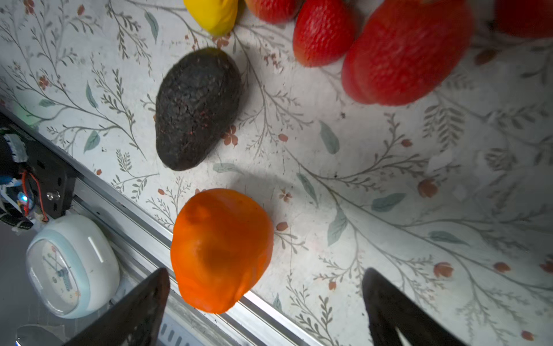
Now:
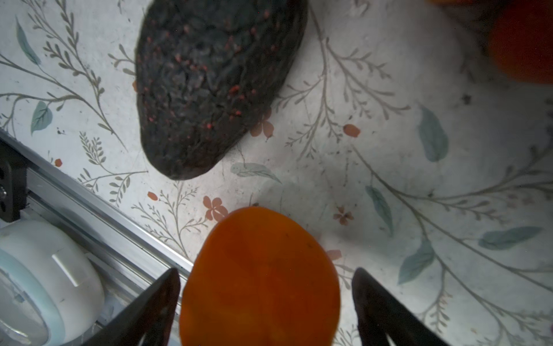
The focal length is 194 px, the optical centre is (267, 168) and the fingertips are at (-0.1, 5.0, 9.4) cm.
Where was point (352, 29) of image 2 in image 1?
[276, 80]
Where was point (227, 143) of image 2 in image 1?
[204, 145]
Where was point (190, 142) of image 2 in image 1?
[182, 142]
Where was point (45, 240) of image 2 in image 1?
[84, 227]
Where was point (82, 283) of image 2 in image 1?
[106, 260]
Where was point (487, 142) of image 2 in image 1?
[359, 139]
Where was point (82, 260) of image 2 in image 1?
[107, 246]
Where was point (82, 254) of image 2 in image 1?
[107, 242]
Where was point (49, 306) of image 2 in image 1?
[82, 276]
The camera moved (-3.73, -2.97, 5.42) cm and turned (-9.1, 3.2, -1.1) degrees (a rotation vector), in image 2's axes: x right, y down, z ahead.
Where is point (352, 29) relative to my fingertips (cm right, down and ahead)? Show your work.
In image 1: (276, 80)
Lens distortion: small
Without the rotation = (276, 80) rotated by (9.1, -3.2, 1.1) degrees = (268, 40)
Shift in x = 268 - 352 = -84 px
Pixels from centre = 268 - 267 = 1 px
Depth = (focal length * move right - pixels from centre * move ahead) / shift = (194 * (-3.73) - 1 * 5.42) / (-84) = (-723.62 - 5.42) / (-84) = -729.04 / (-84) = 8.7 cm
Right of the camera: about 3.8 cm
Down from the camera: about -5.8 cm
Offset = (right, down, depth) - fingertips = (3.8, -5.8, 8.7) - (-0.1, 5.0, 9.4) = (3.9, -10.8, -0.7) cm
Is that point where the fingertips would close? no
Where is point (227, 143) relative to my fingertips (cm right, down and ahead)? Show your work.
In image 1: (204, 145)
Lens distortion: small
Without the rotation = (204, 145) rotated by (9.1, -3.2, 1.1) degrees = (190, 111)
Shift in x = 190 - 227 = -37 px
Pixels from centre = 190 - 267 = -77 px
Depth = (focal length * move right - pixels from centre * move ahead) / shift = (194 * (-3.73) - (-77) * 5.42) / (-37) = (-723.62 - (-417.34)) / (-37) = -306.28 / (-37) = 8.3 cm
Right of the camera = (x - centre x) * depth / focal length = (227 - 267) * 8.3 / 194 = -1.7 cm
Down from the camera = (y - centre y) * depth / focal length = (143 - 168) * 8.3 / 194 = -1.1 cm
Offset = (right, down, depth) - fingertips = (-1.7, -1.1, 8.3) - (-0.1, 5.0, 9.4) = (-1.6, -6.1, -1.1) cm
Is that point where the fingertips would close? no
